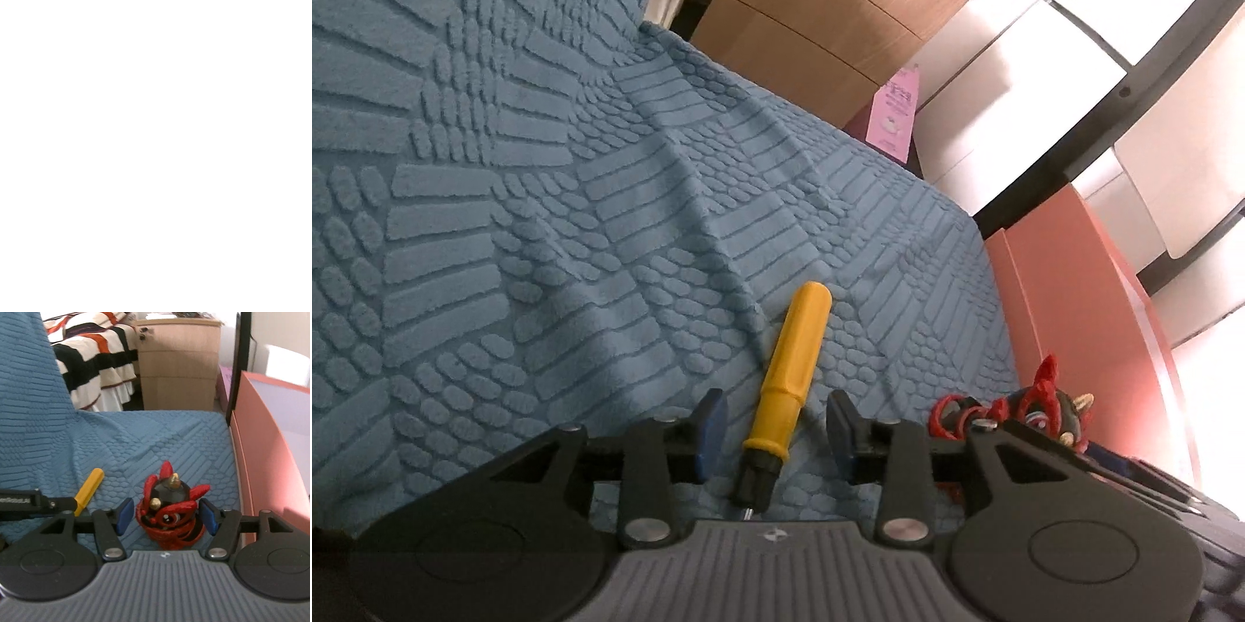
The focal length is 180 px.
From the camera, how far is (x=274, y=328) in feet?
0.622

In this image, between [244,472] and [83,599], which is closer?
[83,599]

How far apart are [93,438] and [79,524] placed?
294 millimetres

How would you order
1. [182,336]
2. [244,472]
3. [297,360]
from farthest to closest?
[182,336] > [297,360] > [244,472]

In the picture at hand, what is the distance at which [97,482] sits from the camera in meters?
0.259

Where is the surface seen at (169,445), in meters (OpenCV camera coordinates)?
(0.025, -0.038, 0.308)

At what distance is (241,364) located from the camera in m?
0.262

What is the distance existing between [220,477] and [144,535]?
137mm

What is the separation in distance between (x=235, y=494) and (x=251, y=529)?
157mm

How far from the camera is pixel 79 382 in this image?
0.464m

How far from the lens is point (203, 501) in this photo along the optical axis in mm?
118

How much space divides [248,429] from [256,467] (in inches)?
2.58

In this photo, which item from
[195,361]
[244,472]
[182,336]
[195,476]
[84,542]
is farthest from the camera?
[195,361]

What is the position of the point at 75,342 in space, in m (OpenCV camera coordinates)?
(-0.297, -0.442, 0.469)

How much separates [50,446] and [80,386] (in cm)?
22.9

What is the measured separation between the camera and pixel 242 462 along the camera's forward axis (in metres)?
0.240

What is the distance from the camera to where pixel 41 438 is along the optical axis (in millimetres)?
319

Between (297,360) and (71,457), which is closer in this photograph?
(71,457)

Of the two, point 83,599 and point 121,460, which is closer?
point 83,599

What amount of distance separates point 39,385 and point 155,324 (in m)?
0.649

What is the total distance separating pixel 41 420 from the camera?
1.043 ft

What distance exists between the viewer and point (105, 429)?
0.364 meters

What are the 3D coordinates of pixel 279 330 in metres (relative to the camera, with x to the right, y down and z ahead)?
(0.229, -0.255, 0.190)
